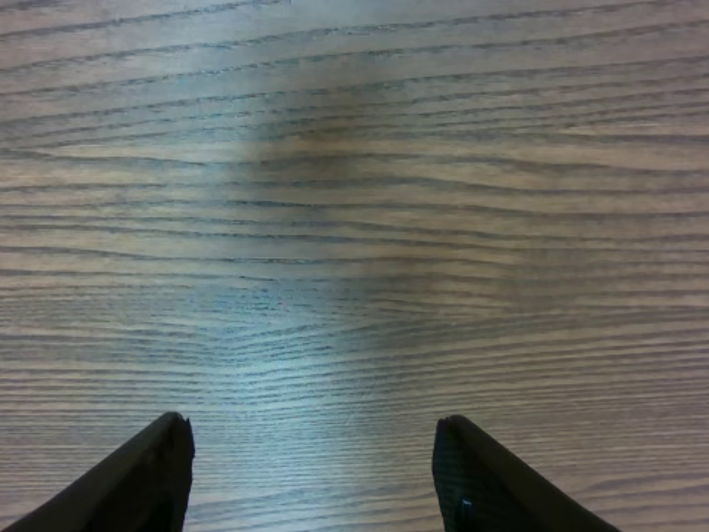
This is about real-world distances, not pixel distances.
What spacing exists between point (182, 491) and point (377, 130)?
0.400 feet

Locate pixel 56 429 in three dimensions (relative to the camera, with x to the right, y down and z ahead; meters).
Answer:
(-0.131, 0.072, 0.199)

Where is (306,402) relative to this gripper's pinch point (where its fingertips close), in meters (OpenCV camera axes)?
(-0.012, 0.024, 0.110)

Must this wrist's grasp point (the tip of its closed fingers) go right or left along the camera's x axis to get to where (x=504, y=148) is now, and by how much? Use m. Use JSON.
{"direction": "right", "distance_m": 0.060}

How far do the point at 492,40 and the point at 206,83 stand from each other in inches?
3.63

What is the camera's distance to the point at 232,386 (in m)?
0.20

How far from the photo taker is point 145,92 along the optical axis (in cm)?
14.9

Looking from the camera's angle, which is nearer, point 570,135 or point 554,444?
point 570,135

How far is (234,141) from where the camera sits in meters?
0.16

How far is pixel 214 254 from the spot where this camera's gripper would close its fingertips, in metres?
0.10

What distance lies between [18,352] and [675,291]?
264 millimetres

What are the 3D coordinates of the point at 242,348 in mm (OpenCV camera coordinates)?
(-45, 33, 191)

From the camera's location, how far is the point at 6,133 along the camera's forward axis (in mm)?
150

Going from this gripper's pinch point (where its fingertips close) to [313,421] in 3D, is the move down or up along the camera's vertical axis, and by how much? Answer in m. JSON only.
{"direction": "down", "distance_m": 0.034}

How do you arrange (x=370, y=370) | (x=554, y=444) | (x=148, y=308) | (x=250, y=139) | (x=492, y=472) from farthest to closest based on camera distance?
(x=554, y=444) → (x=370, y=370) → (x=148, y=308) → (x=250, y=139) → (x=492, y=472)

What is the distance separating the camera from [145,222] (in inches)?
6.55

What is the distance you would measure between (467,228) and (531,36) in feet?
0.21

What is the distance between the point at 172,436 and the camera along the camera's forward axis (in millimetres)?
82

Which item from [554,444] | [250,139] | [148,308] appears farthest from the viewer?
[554,444]

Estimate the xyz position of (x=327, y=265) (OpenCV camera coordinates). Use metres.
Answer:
(-0.011, 0.000, 0.180)

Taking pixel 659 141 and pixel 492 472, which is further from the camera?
pixel 659 141

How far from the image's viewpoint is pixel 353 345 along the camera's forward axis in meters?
0.20

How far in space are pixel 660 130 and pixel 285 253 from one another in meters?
0.14

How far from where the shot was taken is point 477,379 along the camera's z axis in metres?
0.21

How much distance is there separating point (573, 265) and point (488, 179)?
0.165 ft

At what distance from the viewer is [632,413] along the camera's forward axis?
0.732 feet
